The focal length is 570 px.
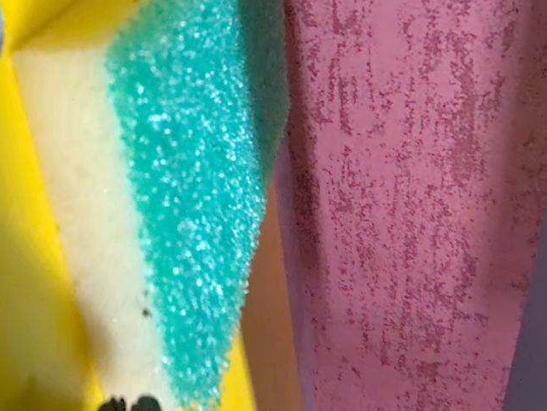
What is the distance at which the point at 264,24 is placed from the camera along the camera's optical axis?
0.141 m

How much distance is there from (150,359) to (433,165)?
0.410 meters

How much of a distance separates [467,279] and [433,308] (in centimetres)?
4.5

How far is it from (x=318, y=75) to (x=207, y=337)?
1.167 feet

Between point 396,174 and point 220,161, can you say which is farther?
point 396,174

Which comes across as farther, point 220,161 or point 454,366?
point 454,366

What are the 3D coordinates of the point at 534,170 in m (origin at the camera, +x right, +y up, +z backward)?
(0.179, 0.029, -0.478)

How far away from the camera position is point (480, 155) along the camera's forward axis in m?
0.475

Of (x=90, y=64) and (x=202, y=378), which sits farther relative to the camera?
(x=202, y=378)

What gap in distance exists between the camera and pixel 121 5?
0.084 m

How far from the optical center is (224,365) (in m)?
0.112

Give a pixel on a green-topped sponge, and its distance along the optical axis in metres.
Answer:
(192, 160), 0.093 metres

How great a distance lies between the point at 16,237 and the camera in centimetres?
7.9

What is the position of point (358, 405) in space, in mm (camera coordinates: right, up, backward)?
(82, -200, -729)

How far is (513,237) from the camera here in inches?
20.76

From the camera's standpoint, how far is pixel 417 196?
0.509 metres

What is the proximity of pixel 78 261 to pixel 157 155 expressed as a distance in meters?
0.024

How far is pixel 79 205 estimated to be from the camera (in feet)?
0.282
